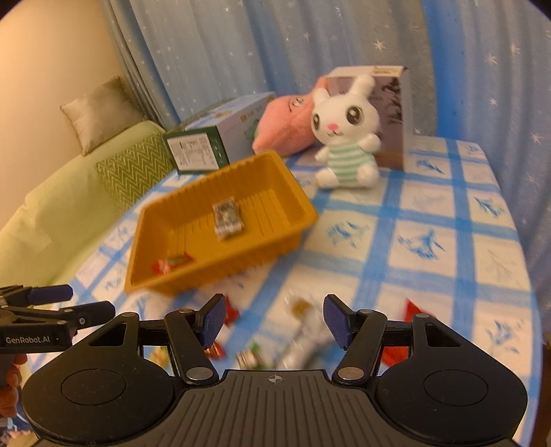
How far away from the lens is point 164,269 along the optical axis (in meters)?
0.347

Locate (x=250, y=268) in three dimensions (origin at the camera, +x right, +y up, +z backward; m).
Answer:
(-0.035, -0.043, -0.360)

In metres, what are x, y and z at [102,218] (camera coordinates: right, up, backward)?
(-0.968, 0.110, -1.203)

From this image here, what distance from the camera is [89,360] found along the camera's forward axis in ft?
0.170

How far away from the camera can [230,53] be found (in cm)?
71.4

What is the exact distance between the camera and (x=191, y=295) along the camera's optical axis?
0.351 metres

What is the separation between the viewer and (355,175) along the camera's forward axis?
391 mm

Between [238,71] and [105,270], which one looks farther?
[238,71]

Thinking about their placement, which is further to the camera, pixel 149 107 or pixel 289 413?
pixel 149 107

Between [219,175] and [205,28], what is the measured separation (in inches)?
29.91

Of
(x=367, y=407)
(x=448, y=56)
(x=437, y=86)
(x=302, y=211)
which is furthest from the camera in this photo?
(x=437, y=86)

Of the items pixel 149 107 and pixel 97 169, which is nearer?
pixel 97 169

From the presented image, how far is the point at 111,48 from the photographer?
43.80 inches

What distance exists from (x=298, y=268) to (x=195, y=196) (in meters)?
0.238

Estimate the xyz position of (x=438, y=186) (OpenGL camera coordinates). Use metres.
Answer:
(0.281, 0.089, -0.374)

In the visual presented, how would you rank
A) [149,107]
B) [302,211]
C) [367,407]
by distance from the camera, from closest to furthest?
[367,407] → [302,211] → [149,107]

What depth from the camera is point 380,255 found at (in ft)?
1.025

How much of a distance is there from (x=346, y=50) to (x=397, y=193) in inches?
18.51

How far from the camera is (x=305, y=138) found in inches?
20.44

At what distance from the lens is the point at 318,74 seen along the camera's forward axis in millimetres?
638

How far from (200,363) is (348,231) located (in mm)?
323

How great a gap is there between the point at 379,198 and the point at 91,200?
138.1cm

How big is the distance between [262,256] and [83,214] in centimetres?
129.2
